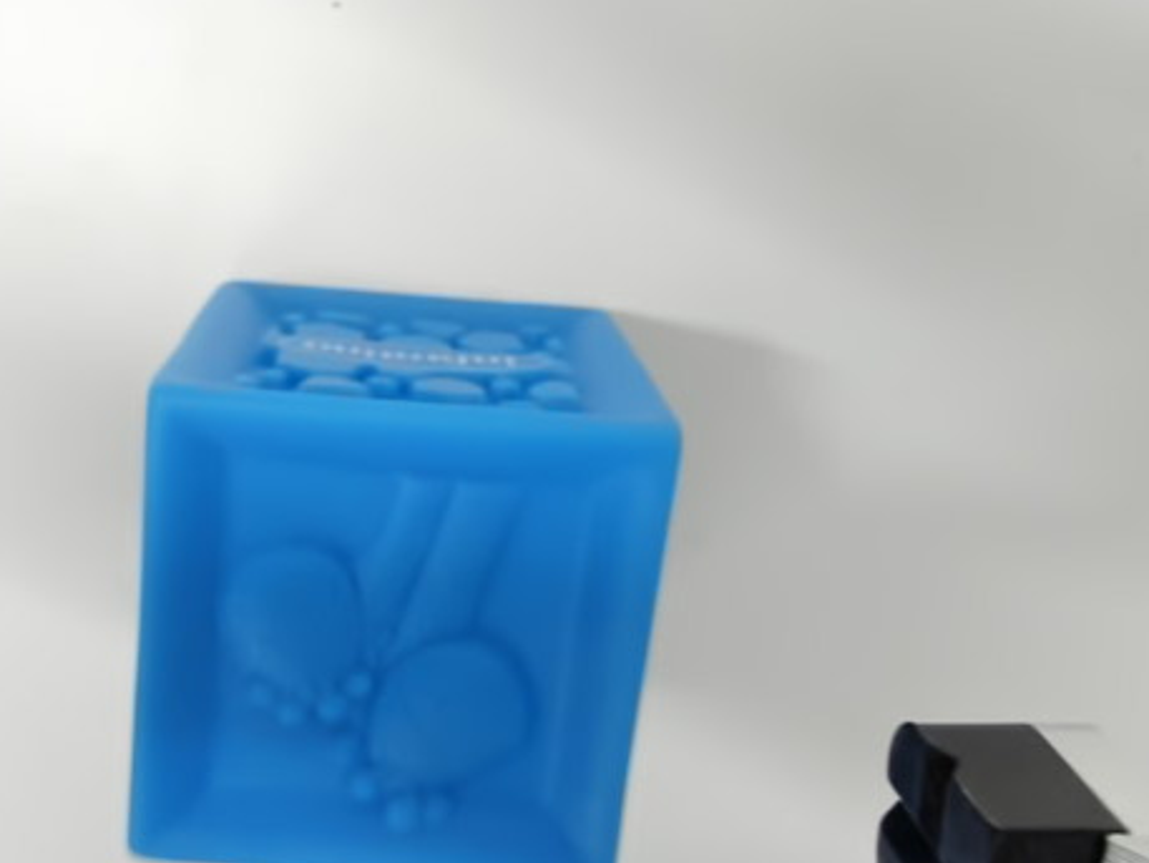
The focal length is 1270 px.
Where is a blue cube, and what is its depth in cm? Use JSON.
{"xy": [413, 491], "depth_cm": 13.0}
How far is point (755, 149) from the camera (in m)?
0.169
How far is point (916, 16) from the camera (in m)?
0.164
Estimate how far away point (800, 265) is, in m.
0.173
